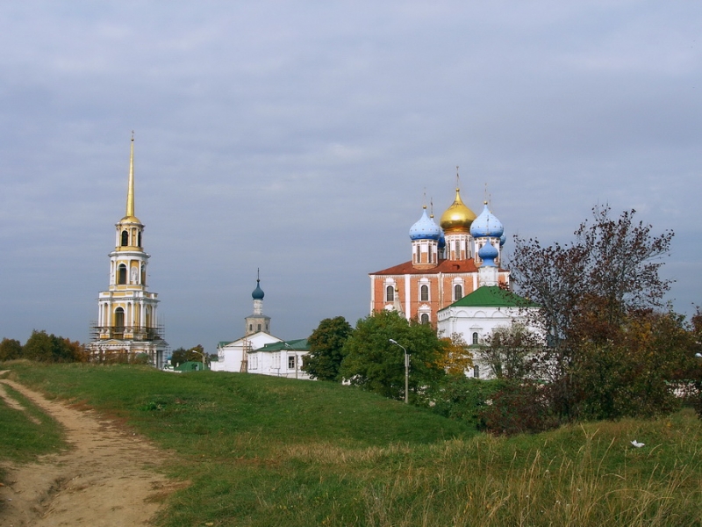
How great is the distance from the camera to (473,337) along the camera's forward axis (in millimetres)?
59562

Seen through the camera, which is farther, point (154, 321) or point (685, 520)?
point (154, 321)

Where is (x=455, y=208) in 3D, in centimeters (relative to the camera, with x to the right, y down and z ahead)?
(1050, -549, 7819)

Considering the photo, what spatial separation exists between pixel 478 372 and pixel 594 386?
132 feet

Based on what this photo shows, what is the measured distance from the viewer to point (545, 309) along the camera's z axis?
716 inches

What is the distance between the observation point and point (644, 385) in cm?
1575

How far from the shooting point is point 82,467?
1273 cm

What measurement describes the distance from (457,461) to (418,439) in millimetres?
12665

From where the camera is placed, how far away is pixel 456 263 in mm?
75000

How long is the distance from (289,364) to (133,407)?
165ft

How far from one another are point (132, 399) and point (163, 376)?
10.6 m

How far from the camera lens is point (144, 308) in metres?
69.1

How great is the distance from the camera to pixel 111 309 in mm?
69062

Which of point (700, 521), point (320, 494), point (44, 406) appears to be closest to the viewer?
point (700, 521)

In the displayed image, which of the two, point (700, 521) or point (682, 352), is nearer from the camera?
point (700, 521)

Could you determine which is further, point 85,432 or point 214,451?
point 85,432

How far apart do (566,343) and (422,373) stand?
25.6 meters

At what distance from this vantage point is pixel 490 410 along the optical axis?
67.8 feet

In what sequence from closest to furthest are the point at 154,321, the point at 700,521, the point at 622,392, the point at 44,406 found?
the point at 700,521 → the point at 622,392 → the point at 44,406 → the point at 154,321

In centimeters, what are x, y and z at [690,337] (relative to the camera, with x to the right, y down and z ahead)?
(757, 166, 1744)

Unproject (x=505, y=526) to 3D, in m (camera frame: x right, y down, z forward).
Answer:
(1.46, 2.49, 7.41)

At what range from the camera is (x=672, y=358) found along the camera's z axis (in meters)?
16.3

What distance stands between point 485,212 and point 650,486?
67276mm
